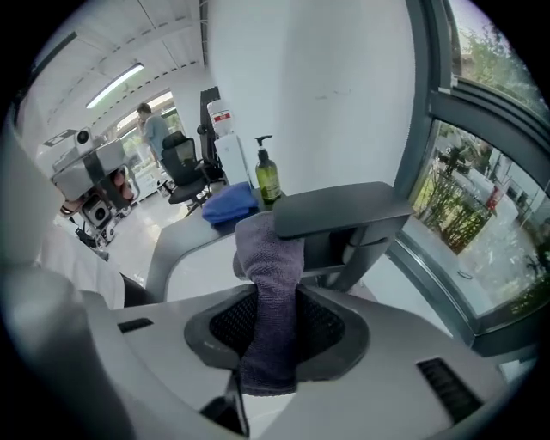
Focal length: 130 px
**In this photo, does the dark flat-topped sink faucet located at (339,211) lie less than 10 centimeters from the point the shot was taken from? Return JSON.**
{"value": true}

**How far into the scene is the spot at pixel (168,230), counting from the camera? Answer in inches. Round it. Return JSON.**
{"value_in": 15}

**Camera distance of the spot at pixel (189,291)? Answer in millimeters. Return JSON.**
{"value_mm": 239}

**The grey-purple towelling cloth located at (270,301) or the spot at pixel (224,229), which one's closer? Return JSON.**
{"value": "grey-purple towelling cloth located at (270,301)"}

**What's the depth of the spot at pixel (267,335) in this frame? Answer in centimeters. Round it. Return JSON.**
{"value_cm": 9}

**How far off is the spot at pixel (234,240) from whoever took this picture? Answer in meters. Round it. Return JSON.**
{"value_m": 0.33}

